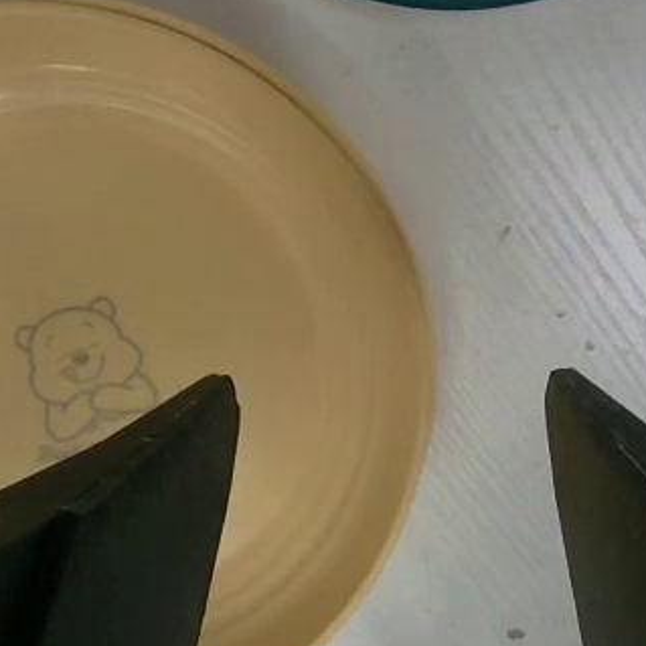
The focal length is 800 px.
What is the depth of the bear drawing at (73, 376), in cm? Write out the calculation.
Physical span ~ 3.5 cm
Endpoints: (33, 391), (141, 352)
Span in the image = sqrt((141 - 33)**2 + (391 - 352)**2) = 115 px
Depth = focal length * physical span / span in the image = 800 * 3.5 / 115 = 24.3 cm
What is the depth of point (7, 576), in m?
0.07
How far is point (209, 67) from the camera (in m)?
0.20
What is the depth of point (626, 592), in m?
0.10
